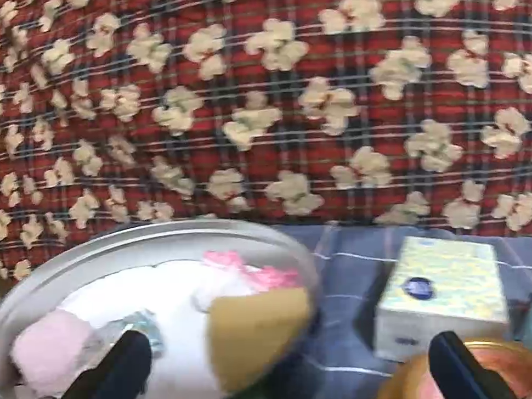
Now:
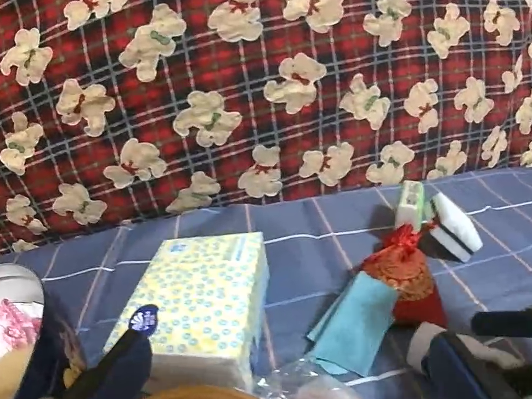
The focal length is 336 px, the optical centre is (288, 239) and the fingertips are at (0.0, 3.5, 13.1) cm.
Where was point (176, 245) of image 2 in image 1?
[423, 241]
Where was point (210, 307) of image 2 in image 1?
[478, 286]
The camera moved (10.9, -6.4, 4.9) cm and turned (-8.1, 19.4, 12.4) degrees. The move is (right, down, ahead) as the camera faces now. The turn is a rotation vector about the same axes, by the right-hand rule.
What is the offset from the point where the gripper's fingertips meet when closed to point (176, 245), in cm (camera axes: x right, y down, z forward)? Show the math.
Match in image 1: (423, 241)
Lens distortion: too large to triangulate
Depth by eye ≈ 27.2 cm
Right of the camera ≈ -9.4 cm
Down from the camera ≈ 0.5 cm
From the fingertips = (right, down, depth) − fingertips = (-9.4, 0.5, 27.2) − (0.0, 3.5, 13.1) = (-9.4, -3.0, 14.1) cm
Between the fingers? no
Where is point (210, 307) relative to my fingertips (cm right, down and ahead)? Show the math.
Match in image 1: (478, 286)
Lens distortion: too large to triangulate
Depth by eye ≈ 20.4 cm
Right of the camera ≈ -4.9 cm
Down from the camera ≈ 4.3 cm
From the fingertips = (right, down, depth) − fingertips = (-4.9, 4.3, 20.4) − (0.0, 3.5, 13.1) = (-4.9, 0.8, 7.3) cm
Between the fingers? no
